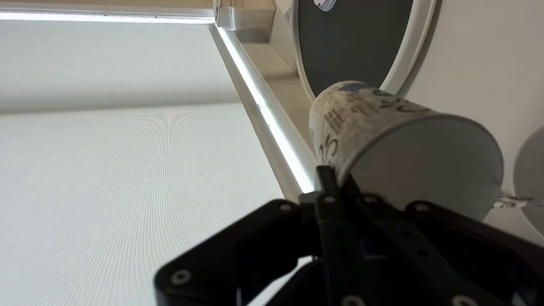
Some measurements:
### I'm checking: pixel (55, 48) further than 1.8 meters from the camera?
Nope.

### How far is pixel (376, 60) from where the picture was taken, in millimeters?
509 millimeters.

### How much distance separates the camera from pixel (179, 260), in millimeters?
91 millimeters.

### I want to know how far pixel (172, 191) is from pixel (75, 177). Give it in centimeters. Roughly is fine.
20 centimeters.

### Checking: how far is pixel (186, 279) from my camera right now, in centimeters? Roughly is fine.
8 centimeters.

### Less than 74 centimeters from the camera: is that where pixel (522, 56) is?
Yep.

